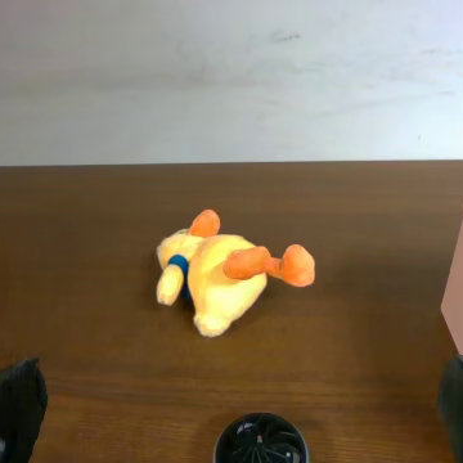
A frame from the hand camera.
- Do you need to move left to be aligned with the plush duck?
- Yes
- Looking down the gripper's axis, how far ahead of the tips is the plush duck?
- 205 mm
